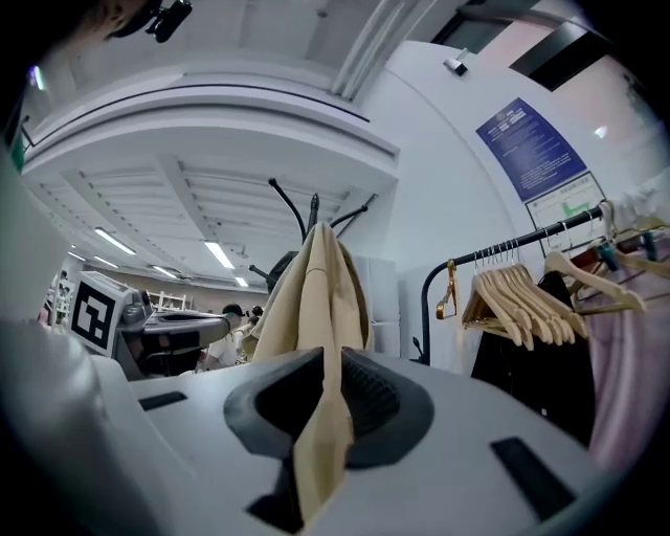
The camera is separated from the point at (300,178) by 1382 millimeters.
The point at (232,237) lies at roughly 2384 millimeters from the camera.
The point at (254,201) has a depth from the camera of 1637 millimeters.
